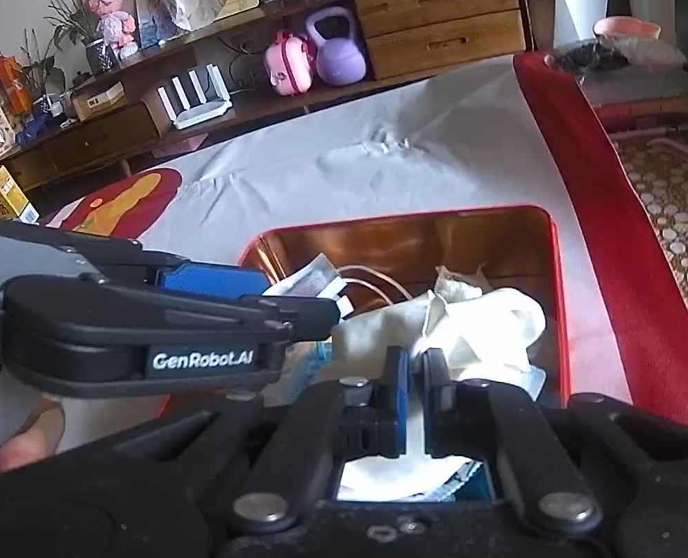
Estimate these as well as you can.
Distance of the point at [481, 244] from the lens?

approx. 29.4 cm

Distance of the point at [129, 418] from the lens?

approx. 32.5 cm

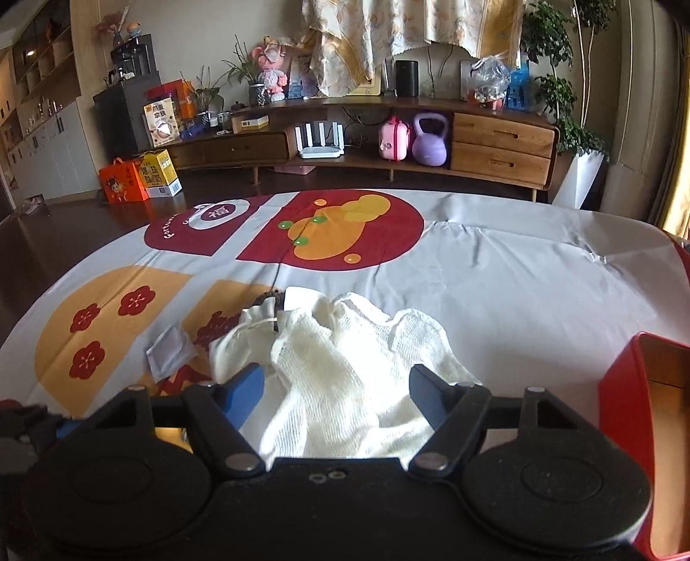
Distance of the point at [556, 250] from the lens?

approx. 35.8 cm

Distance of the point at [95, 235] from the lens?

approx. 166.8 cm

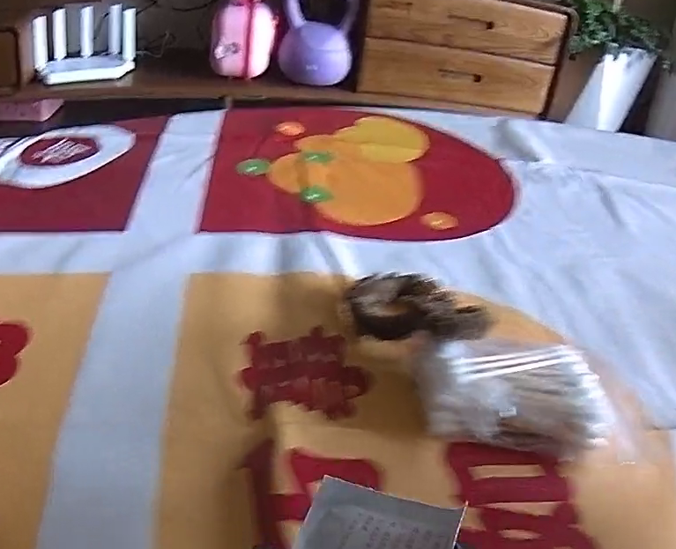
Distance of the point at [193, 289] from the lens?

approx. 32.0 cm

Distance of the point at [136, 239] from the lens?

approx. 35.3 cm

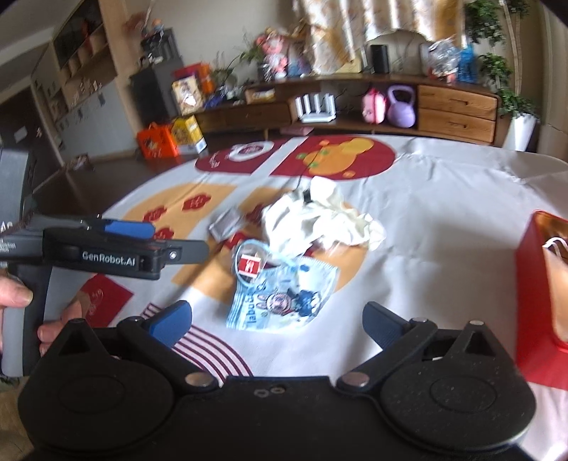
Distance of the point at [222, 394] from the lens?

approx. 5.1 cm

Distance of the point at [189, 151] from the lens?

approx. 218.3 cm

